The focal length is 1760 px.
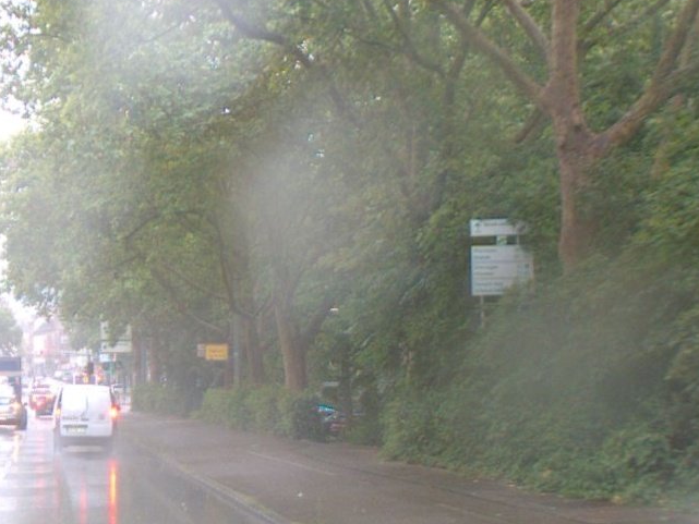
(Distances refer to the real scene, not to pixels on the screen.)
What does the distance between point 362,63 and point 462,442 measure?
720 centimetres

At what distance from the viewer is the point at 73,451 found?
1822 inches

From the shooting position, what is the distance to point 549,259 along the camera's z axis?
27.8 metres

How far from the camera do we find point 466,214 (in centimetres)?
2981

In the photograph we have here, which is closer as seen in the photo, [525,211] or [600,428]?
[600,428]

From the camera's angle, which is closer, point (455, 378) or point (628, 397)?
point (628, 397)

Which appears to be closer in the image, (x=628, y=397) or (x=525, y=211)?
(x=628, y=397)

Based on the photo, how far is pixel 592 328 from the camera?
2234 cm

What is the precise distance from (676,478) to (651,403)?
106 centimetres

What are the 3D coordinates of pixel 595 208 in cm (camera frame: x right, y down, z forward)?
(339, -69, 2521)

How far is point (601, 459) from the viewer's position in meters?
23.0

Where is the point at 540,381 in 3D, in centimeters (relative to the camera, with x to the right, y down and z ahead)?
(294, 178, 2780)

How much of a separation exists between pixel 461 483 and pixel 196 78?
2506 cm

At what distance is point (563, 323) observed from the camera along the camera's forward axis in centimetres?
2382

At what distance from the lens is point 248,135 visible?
46.3m

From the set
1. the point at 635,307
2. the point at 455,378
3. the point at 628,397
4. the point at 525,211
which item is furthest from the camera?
the point at 455,378

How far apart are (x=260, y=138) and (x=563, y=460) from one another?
31.5 meters

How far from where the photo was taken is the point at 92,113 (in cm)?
3978

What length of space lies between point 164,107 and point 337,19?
1675 cm

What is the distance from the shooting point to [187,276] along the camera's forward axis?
78.2m

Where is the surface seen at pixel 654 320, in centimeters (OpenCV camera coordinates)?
(351, 66, 2102)

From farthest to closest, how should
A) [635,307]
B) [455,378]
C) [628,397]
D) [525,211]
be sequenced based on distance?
[455,378] > [525,211] > [628,397] > [635,307]

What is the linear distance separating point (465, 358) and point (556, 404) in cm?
517
